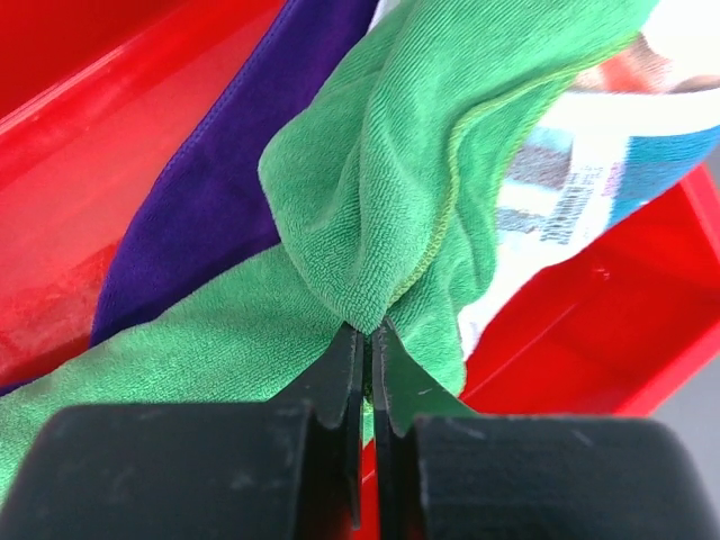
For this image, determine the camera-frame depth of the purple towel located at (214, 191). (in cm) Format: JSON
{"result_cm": 22}

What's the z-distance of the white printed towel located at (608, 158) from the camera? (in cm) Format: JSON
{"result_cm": 17}

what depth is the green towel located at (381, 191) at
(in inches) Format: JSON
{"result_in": 6}

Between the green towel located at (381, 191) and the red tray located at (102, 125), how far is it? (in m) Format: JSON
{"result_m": 0.15}

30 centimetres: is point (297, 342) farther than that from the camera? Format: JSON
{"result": false}

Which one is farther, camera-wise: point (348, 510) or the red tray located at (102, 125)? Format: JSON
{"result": "red tray located at (102, 125)"}

